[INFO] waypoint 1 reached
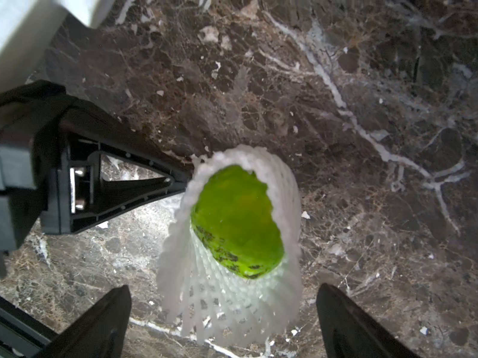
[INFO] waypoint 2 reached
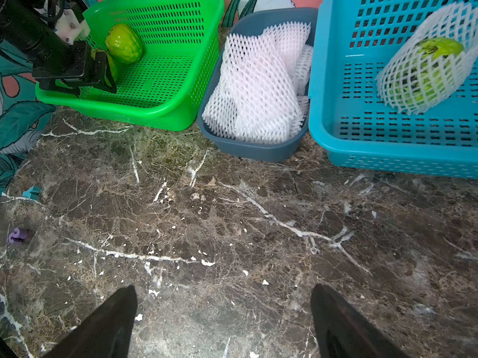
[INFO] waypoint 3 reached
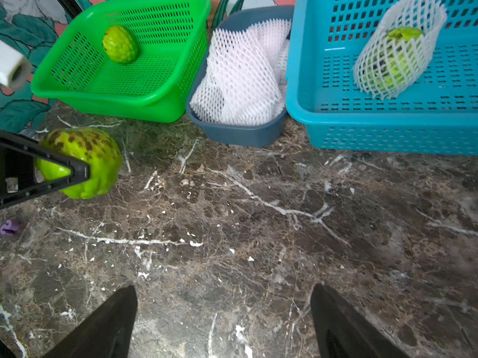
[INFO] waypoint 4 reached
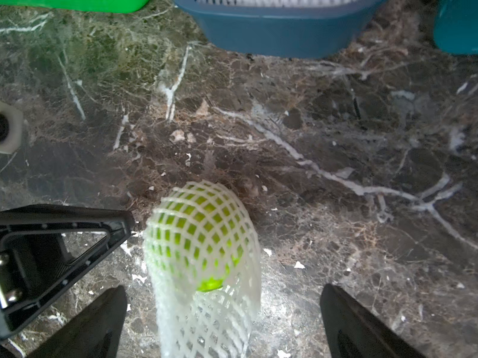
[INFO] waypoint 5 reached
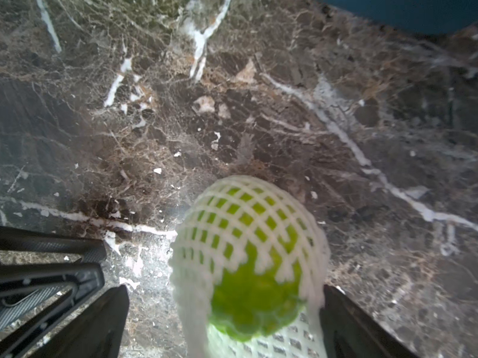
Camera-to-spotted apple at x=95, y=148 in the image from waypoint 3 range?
7.4 in
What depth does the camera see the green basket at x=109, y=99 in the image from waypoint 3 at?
12.3 in
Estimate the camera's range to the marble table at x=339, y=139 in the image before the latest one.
7.0 in
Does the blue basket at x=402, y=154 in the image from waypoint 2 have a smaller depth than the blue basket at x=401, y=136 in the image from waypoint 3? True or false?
True
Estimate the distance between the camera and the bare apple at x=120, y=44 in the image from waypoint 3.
17.8 in
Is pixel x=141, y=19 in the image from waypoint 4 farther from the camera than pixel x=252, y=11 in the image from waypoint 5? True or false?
True
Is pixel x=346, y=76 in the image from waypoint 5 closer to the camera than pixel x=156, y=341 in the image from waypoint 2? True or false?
True
